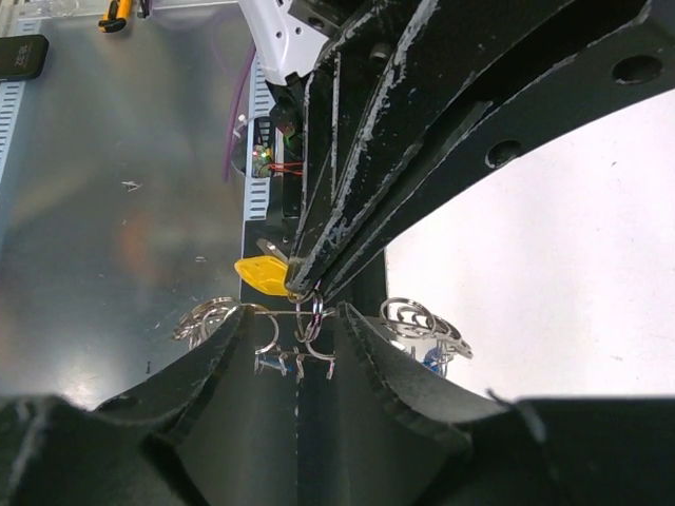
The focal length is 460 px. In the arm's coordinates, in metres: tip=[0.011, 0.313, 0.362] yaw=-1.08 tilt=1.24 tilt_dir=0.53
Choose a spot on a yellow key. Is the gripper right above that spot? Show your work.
Yellow key: at (262, 271)
Going straight down, the gripper lands at: (331, 389)
Gap right in the image ≈ -0.015 m
Gap up in the image ≈ 0.021 m
Image right, in the arm's axes = (cos(yaw), sin(yaw)) = (cos(-1.08), sin(-1.08)) = (0.471, -0.882)
Image up, in the arm's axes = (-sin(yaw), cos(yaw)) = (0.882, 0.471)
Move = gap right * image right + gap up * image up = -0.015 * (0.471, -0.882) + 0.021 * (0.882, 0.471) = (0.011, 0.023) m
Goal = tip + move = (0.011, 0.313) + (0.011, 0.023) = (0.022, 0.336) m
Length of the move = sqrt(0.011^2 + 0.023^2) = 0.025 m
Lined up (within 0.02 m)? 0.025 >= 0.02, so no
